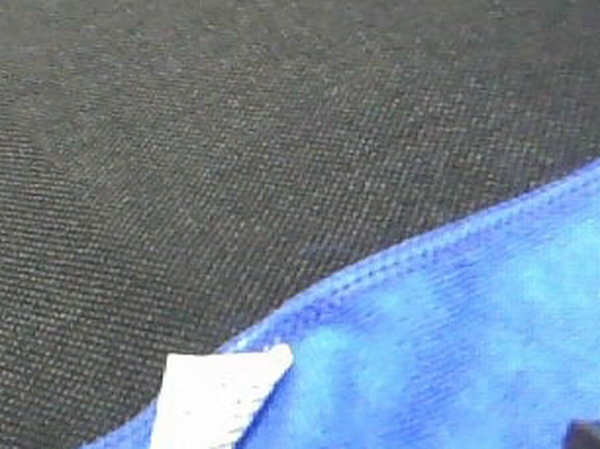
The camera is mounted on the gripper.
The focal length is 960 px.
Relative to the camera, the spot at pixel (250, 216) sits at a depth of 223 millimeters.
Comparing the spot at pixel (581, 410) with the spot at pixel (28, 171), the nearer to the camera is the spot at pixel (581, 410).
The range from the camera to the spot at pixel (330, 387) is 182 millimeters.
